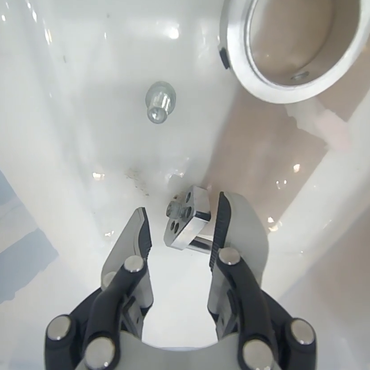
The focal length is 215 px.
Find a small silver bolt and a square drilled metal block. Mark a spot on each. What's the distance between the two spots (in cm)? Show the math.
Small silver bolt: pixel (160, 103), depth ≈ 8.9 cm
Square drilled metal block: pixel (186, 222), depth ≈ 11.6 cm
Gap in the image plane ≈ 5.3 cm
Depth gap = 11.6 - 8.9 = 2.7 cm
Straight-line distance = sqrt(gap in the image plane^2 + depth gap^2) = sqrt(5.3^2 + 2.7^2) = 5.9 cm
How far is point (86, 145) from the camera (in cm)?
10.8
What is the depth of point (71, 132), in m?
0.10
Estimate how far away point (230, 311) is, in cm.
7.5
